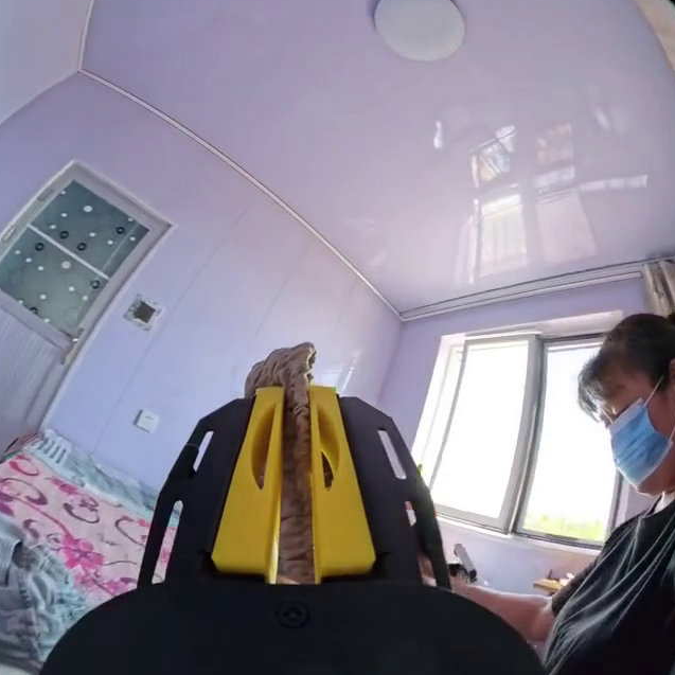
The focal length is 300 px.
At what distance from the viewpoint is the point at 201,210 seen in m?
1.931

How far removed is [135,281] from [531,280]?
297.7cm

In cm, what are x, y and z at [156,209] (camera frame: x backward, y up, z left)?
(-171.1, 92.1, 119.1)

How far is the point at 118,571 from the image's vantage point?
1.480 feet

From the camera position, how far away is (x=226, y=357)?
6.171ft

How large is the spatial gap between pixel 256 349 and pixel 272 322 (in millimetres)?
245

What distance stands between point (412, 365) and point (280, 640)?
9.413 ft

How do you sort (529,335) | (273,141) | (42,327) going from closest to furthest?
(42,327)
(273,141)
(529,335)

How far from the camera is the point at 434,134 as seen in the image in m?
1.592

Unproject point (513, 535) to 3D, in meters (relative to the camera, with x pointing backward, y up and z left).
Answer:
(-1.485, -1.221, -1.203)

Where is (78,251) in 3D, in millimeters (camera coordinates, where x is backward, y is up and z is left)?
(-1391, 612, 1578)

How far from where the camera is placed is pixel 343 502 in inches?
2.76

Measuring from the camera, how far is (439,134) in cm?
158.6

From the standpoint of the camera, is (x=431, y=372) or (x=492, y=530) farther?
(x=431, y=372)

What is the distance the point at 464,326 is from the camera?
8.779 feet

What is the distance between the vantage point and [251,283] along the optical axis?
210.5 cm

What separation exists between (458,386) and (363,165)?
1859 millimetres

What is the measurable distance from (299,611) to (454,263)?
268.7 centimetres

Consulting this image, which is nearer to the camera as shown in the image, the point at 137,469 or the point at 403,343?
the point at 137,469

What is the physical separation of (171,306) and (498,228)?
7.687 feet

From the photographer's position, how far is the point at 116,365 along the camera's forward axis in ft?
4.649

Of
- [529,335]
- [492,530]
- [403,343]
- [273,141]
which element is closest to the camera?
[492,530]

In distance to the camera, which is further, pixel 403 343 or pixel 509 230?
pixel 403 343
